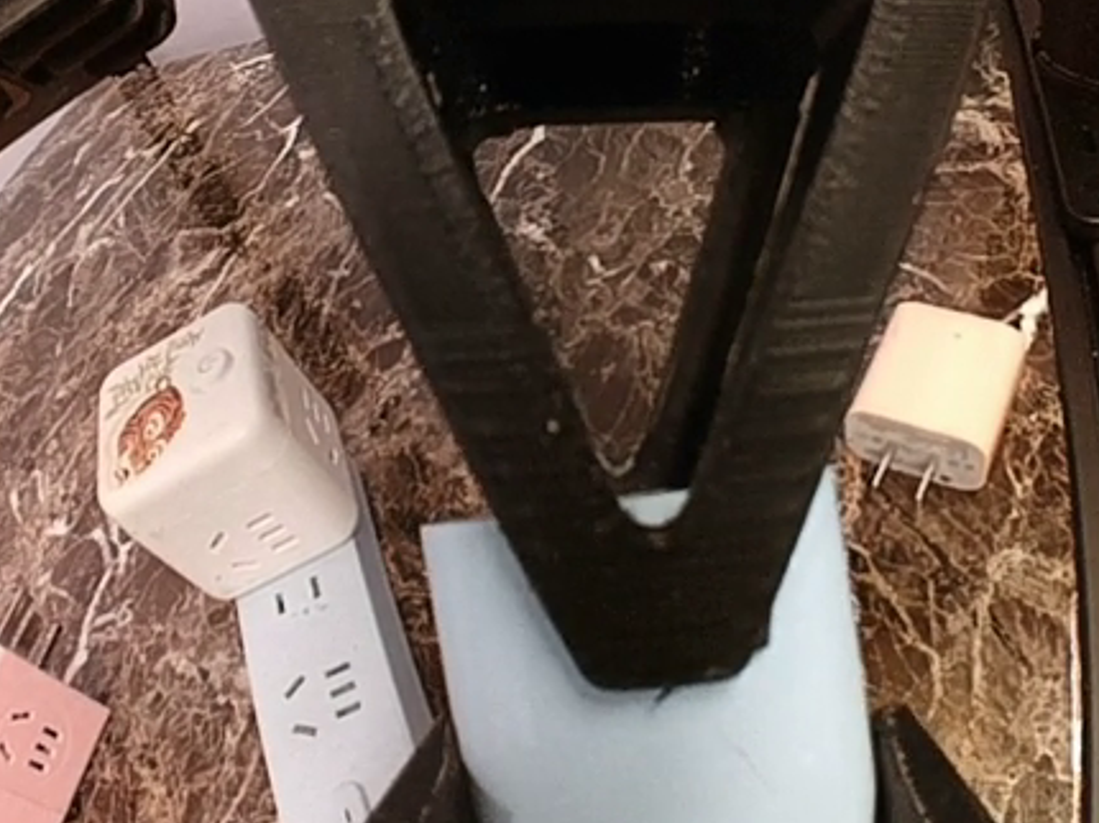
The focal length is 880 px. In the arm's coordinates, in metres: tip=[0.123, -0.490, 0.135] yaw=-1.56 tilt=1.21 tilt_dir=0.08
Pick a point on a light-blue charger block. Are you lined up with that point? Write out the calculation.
Light-blue charger block: pixel (637, 722)
Where the gripper would land if it went straight down: (687, 754)
Error right in the image ~ 0.000 m
Error up in the image ~ -0.003 m
Image right, in the arm's axes = (cos(yaw), sin(yaw)) = (cos(-1.56), sin(-1.56)) = (0.011, -1.000)
Image up, in the arm's axes = (-sin(yaw), cos(yaw)) = (1.000, 0.011)
Move = error right * image right + error up * image up = 0.000 * (0.011, -1.000) + (-0.003) * (1.000, 0.011) = (-0.003, 0.000) m
Goal = tip + move = (0.123, -0.490) + (-0.003, 0.000) = (0.120, -0.490) m
Length of the move = sqrt((-0.003)**2 + 0.000**2) = 0.003 m
Lined up (within 0.02 m)? 0.003 < 0.02, so yes
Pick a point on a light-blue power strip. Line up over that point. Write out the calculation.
Light-blue power strip: pixel (330, 696)
Where the gripper would land if it went straight down: (687, 754)
Error right in the image ~ -0.113 m
Error up in the image ~ 0.041 m
Image right, in the arm's axes = (cos(yaw), sin(yaw)) = (cos(-1.56), sin(-1.56)) = (0.011, -1.000)
Image up, in the arm's axes = (-sin(yaw), cos(yaw)) = (1.000, 0.011)
Move = error right * image right + error up * image up = -0.113 * (0.011, -1.000) + 0.041 * (1.000, 0.011) = (0.040, 0.113) m
Goal = tip + move = (0.123, -0.490) + (0.040, 0.113) = (0.163, -0.377) m
Length of the move = sqrt(0.040**2 + 0.113**2) = 0.120 m
Already lined up (within 0.02 m)? 0.120 >= 0.02, so no
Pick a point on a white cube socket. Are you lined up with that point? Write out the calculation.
White cube socket: pixel (215, 453)
Where the gripper would land if it went straight down: (687, 754)
Error right in the image ~ -0.124 m
Error up in the image ~ 0.082 m
Image right, in the arm's axes = (cos(yaw), sin(yaw)) = (cos(-1.56), sin(-1.56)) = (0.011, -1.000)
Image up, in the arm's axes = (-sin(yaw), cos(yaw)) = (1.000, 0.011)
Move = error right * image right + error up * image up = -0.124 * (0.011, -1.000) + 0.082 * (1.000, 0.011) = (0.081, 0.125) m
Goal = tip + move = (0.123, -0.490) + (0.081, 0.125) = (0.204, -0.365) m
Length of the move = sqrt(0.081**2 + 0.125**2) = 0.149 m
Lined up (within 0.02 m)? 0.149 >= 0.02, so no
